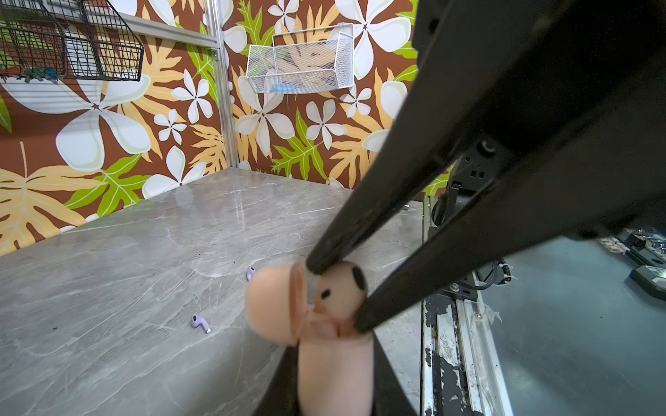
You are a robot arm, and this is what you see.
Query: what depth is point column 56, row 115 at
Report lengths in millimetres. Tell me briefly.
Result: Roughly 475 millimetres from the viewpoint.
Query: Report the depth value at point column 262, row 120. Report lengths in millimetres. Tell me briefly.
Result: 844 millimetres or so.
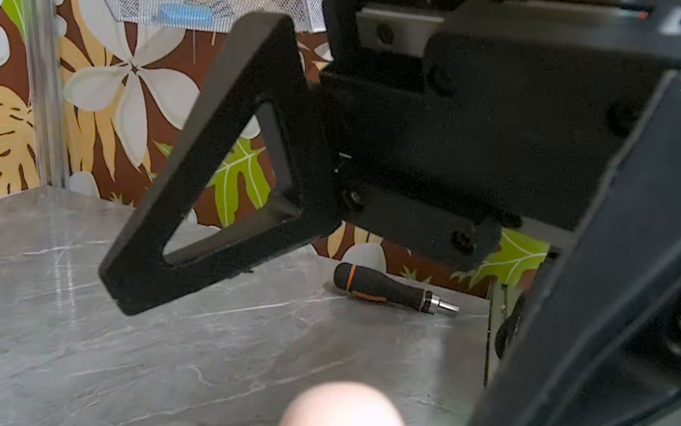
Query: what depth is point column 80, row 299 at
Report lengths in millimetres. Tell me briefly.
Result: Roughly 563 millimetres from the viewpoint.
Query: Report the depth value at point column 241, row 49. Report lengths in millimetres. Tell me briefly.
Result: 143 millimetres or so.
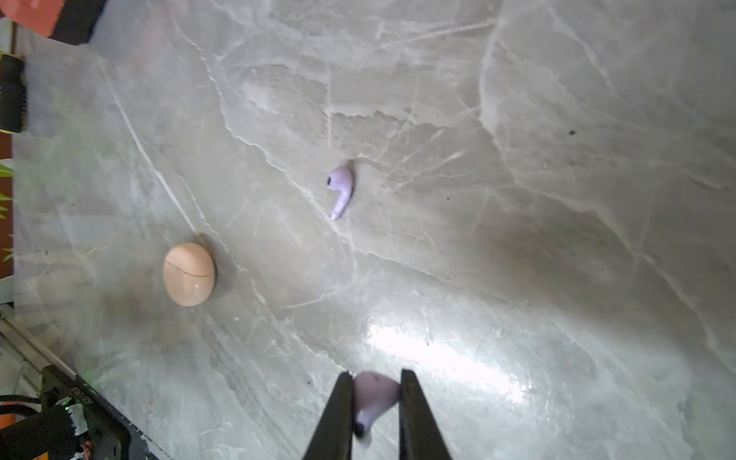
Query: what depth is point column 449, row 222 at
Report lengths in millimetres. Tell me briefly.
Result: Roughly 153 millimetres from the viewpoint.
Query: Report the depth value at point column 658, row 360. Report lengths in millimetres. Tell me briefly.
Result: 119 millimetres or so.
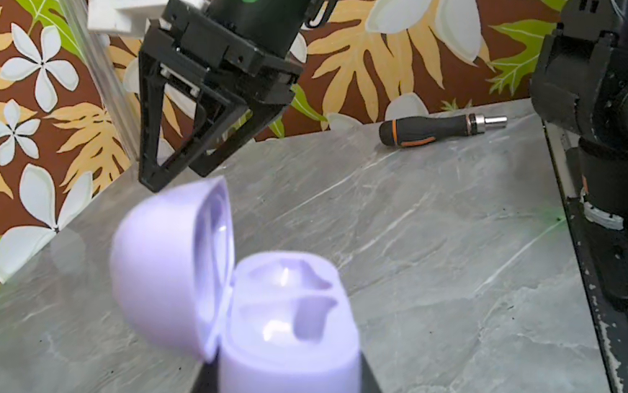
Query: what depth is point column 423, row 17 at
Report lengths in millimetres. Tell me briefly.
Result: Roughly 683 millimetres from the viewpoint.
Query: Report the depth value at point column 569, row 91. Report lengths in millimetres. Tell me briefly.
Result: 361 millimetres or so.
